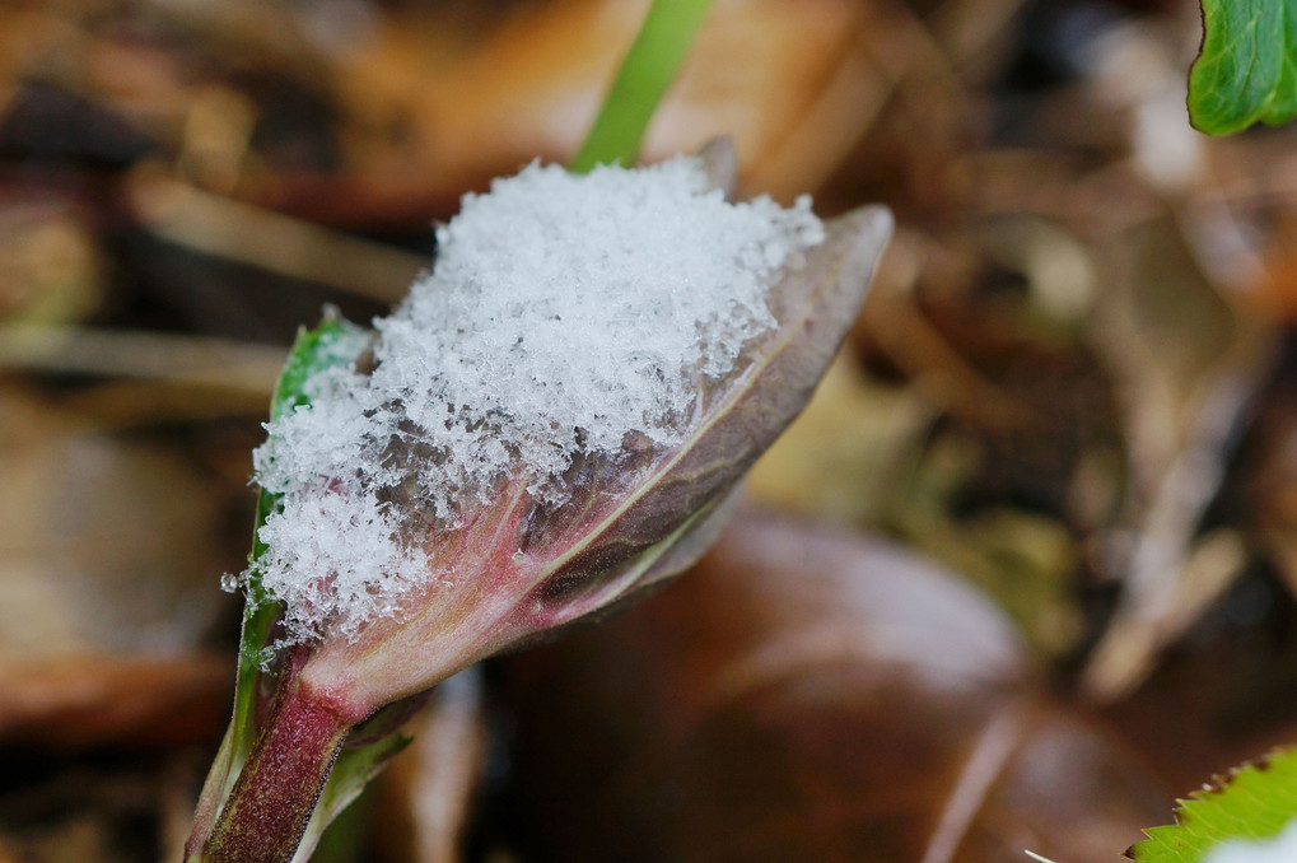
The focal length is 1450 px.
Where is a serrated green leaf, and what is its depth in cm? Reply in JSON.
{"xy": [257, 606], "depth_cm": 5.9}
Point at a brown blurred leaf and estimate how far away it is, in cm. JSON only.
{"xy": [811, 722], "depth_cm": 8.8}
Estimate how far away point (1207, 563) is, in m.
0.113
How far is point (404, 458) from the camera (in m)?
0.061
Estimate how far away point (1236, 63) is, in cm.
6.4
